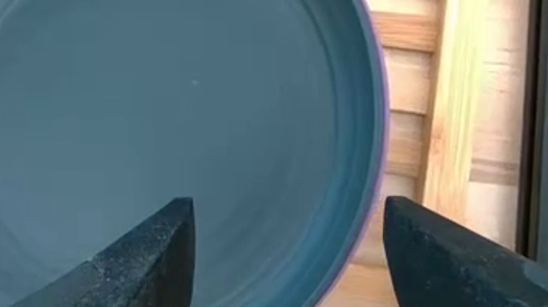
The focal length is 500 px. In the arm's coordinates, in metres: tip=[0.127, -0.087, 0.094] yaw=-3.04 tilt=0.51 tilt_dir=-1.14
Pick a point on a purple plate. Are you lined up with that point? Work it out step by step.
Purple plate: pixel (378, 94)
Going straight down, the gripper lands at: (314, 206)
Gap right in the picture ≈ 0.022 m
Gap up in the picture ≈ 0.036 m
Picture right, in the arm's axes = (cos(yaw), sin(yaw)) = (cos(-3.04), sin(-3.04)) = (-0.995, -0.101)
Picture up, in the arm's axes = (-sin(yaw), cos(yaw)) = (0.101, -0.995)
Move = gap right × picture right + gap up × picture up = 0.022 × (-0.995, -0.101) + 0.036 × (0.101, -0.995) = (-0.018, -0.038) m
Goal = tip + move = (0.127, -0.087) + (-0.018, -0.038) = (0.109, -0.125) m
Distance to move = √((-0.018)² + (-0.038)²) = 0.042 m
Lined up (within 0.02 m)? 0.042 ≥ 0.02, so no
